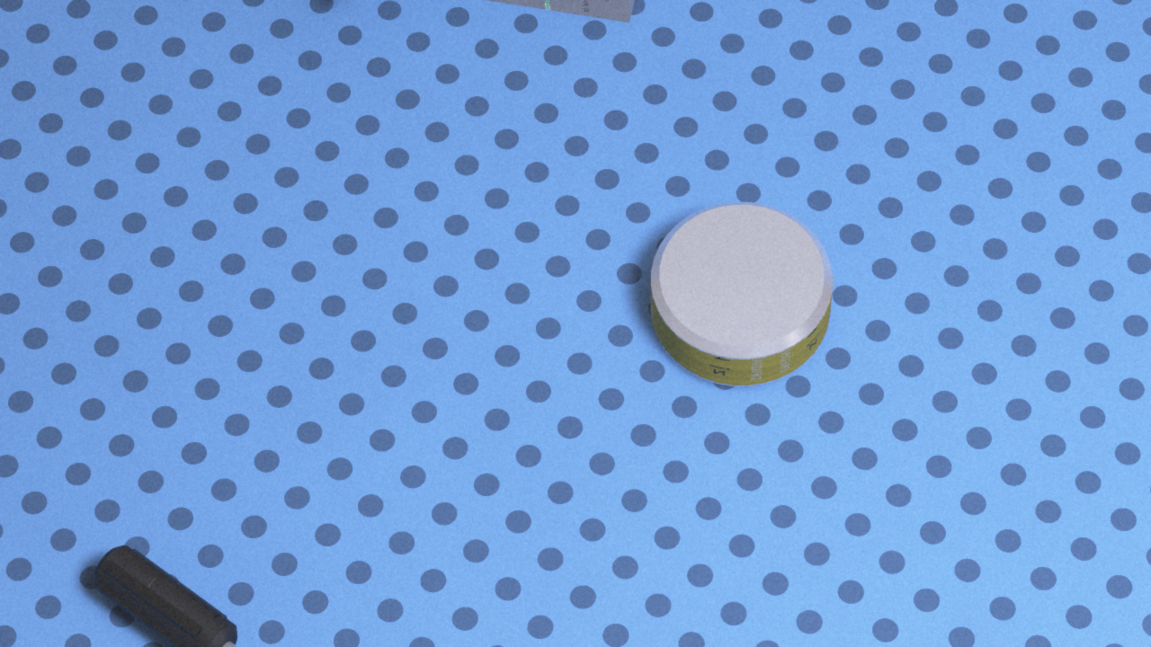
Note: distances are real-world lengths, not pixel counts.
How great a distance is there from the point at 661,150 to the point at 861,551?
23.6 centimetres

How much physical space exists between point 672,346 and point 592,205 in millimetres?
97

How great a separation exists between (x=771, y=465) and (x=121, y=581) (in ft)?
0.994

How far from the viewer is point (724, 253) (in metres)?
1.705

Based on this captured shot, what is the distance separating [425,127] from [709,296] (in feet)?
0.603

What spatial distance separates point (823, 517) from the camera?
167.4cm

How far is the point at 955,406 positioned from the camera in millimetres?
1702

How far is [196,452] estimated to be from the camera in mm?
1698

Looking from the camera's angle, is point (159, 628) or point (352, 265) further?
point (352, 265)

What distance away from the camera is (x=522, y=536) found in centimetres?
167.3

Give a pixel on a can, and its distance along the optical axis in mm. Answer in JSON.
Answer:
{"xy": [741, 294], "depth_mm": 1694}

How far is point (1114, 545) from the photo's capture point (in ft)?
5.460

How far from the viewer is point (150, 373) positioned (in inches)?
67.68

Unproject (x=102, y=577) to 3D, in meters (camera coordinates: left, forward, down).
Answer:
(0.214, 1.644, 0.115)

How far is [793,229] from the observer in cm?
171.1

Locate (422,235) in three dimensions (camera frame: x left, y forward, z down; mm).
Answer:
(74, 1754, -42)

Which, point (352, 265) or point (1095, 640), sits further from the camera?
point (352, 265)
